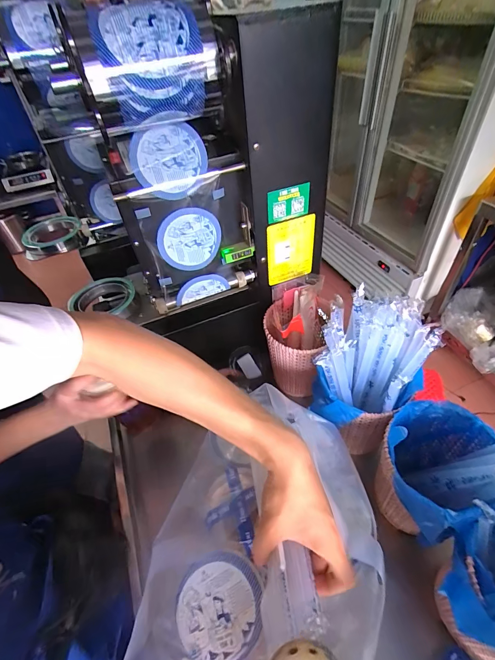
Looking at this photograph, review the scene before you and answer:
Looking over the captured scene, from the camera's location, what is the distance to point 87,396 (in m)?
0.444

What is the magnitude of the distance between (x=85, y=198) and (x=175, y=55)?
49.3 centimetres

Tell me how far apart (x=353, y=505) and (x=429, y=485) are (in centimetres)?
13.6

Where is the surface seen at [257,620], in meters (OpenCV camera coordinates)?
(0.010, 0.289, 0.325)

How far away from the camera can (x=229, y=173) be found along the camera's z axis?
451mm

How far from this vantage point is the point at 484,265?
1.680 m

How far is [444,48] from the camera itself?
4.806 feet

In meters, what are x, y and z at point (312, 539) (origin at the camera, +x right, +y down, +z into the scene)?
(0.061, 0.198, 0.308)

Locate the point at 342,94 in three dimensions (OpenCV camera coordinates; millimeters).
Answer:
(641, -1588, 2197)

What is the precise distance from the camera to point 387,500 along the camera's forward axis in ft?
1.554

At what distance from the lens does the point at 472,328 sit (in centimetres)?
145.2

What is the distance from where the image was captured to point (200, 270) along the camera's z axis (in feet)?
1.747

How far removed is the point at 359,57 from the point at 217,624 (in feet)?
8.878

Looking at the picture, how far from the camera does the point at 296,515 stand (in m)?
0.310

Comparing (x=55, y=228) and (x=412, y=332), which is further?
(x=55, y=228)

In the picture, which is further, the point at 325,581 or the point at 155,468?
the point at 155,468

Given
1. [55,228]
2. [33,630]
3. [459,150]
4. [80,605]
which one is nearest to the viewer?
[33,630]

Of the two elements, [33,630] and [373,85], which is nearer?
[33,630]

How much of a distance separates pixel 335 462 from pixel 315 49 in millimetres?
513

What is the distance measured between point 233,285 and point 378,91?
4.410 ft

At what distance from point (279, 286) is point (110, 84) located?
0.383 meters

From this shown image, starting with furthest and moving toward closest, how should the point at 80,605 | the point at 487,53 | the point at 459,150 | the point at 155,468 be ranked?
the point at 459,150, the point at 487,53, the point at 155,468, the point at 80,605

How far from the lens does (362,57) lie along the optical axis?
2027 mm
